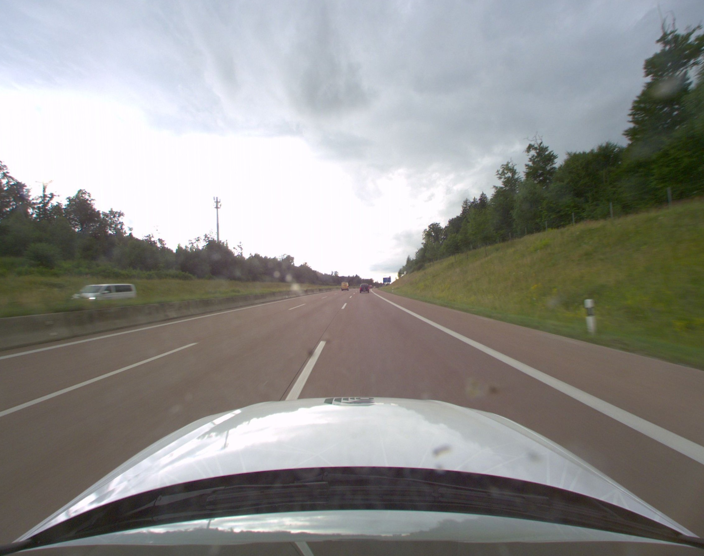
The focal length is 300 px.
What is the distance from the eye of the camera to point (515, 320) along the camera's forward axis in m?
11.7

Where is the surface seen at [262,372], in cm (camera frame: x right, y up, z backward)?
(-160, -166, -533)

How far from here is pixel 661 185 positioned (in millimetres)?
23091

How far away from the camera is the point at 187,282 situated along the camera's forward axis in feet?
220

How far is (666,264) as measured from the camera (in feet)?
40.0

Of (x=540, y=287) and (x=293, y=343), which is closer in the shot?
(x=293, y=343)

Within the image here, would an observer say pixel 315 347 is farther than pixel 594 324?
No

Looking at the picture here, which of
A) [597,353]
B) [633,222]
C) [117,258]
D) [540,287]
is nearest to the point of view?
[597,353]

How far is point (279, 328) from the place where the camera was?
10914mm

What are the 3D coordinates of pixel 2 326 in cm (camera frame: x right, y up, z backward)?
(-910, -126, -767)

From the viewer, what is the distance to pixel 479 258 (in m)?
43.6

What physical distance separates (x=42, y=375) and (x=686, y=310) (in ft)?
52.9

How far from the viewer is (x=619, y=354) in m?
6.40

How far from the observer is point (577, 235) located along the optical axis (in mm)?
24450

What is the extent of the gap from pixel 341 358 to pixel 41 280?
46215 mm

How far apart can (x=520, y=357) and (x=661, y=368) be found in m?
2.09

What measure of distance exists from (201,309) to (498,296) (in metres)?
19.2

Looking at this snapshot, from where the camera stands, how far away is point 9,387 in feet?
15.4

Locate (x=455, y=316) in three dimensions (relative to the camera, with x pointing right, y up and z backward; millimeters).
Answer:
(4668, -1759, -13934)

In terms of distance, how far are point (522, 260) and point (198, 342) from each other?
2709cm

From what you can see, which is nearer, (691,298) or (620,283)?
(691,298)

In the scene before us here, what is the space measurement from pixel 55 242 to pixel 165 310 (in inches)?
2526

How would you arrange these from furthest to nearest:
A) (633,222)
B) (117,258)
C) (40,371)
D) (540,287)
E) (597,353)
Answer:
1. (117,258)
2. (633,222)
3. (540,287)
4. (597,353)
5. (40,371)
